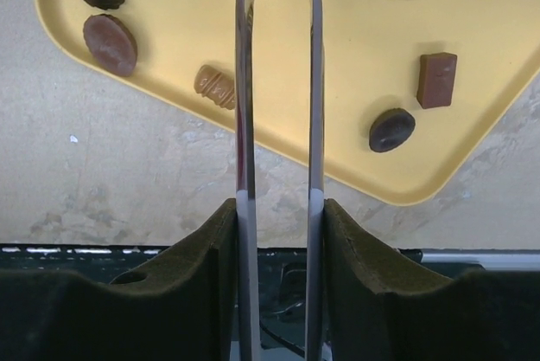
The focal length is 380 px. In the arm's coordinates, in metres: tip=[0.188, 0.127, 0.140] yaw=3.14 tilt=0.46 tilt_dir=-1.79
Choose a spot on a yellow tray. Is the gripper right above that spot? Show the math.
Yellow tray: pixel (503, 24)
Spot straight below the gripper: (263, 108)
Error right in the picture ≈ 0.165 m
Error up in the picture ≈ 0.055 m
Picture right, in the arm's axes = (cos(yaw), sin(yaw)) = (cos(3.14), sin(3.14)) = (-1.000, 0.002)
Picture up, in the arm's axes = (-sin(yaw), cos(yaw)) = (-0.002, -1.000)
Move = error right × picture right + error up × picture up = 0.165 × (-1.000, 0.002) + 0.055 × (-0.002, -1.000) = (-0.165, -0.055) m
Goal = tip + move = (0.188, 0.127) + (-0.165, -0.055) = (0.023, 0.072) m
Distance to move = √((-0.165)² + (-0.055)²) = 0.174 m
Lined up (within 0.02 m)? 0.174 ≥ 0.02, so no
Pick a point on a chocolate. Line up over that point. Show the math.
Chocolate: pixel (109, 37)
Spot straight below the gripper: (263, 108)
Error right in the picture ≈ -0.090 m
Error up in the picture ≈ 0.053 m
Picture right, in the arm's axes = (cos(yaw), sin(yaw)) = (cos(3.14), sin(3.14)) = (-1.000, 0.002)
Picture up, in the arm's axes = (-sin(yaw), cos(yaw)) = (-0.002, -1.000)
Move = error right × picture right + error up × picture up = -0.090 × (-1.000, 0.002) + 0.053 × (-0.002, -1.000) = (0.090, -0.053) m
Goal = tip + move = (0.188, 0.127) + (0.090, -0.053) = (0.278, 0.074) m
Distance to move = √(0.090² + (-0.053)²) = 0.104 m
Lined up before the move (within 0.02 m)? 0.104 ≥ 0.02, so no
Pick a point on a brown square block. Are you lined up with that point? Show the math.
Brown square block: pixel (437, 63)
Spot straight below the gripper: (263, 108)
Error right in the picture ≈ 0.115 m
Error up in the picture ≈ 0.032 m
Picture right, in the arm's axes = (cos(yaw), sin(yaw)) = (cos(3.14), sin(3.14)) = (-1.000, 0.002)
Picture up, in the arm's axes = (-sin(yaw), cos(yaw)) = (-0.002, -1.000)
Move = error right × picture right + error up × picture up = 0.115 × (-1.000, 0.002) + 0.032 × (-0.002, -1.000) = (-0.115, -0.032) m
Goal = tip + move = (0.188, 0.127) + (-0.115, -0.032) = (0.073, 0.095) m
Distance to move = √((-0.115)² + (-0.032)²) = 0.119 m
Lined up (within 0.02 m)? 0.119 ≥ 0.02, so no
